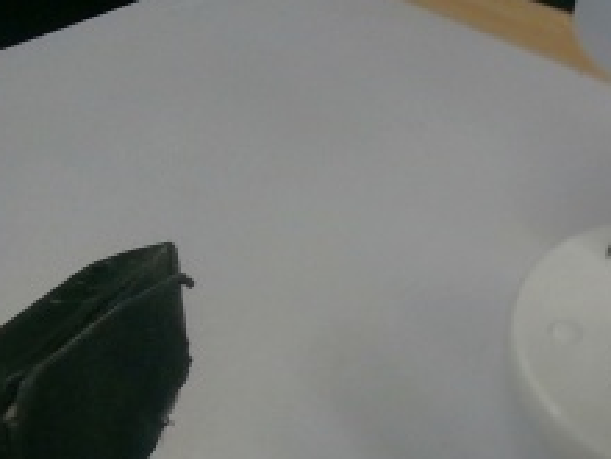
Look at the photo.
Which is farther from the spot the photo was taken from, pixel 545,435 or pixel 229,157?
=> I'd go with pixel 229,157.
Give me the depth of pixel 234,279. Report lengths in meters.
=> Approximately 0.306m.
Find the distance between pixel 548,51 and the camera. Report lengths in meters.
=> I'd estimate 0.413m.
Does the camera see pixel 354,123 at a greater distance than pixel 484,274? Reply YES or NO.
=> YES
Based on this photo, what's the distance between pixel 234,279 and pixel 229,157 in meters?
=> Somewhere around 0.105m.
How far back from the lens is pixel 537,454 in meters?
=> Close to 0.206m.
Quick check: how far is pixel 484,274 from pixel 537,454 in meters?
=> Roughly 0.090m in a straight line.
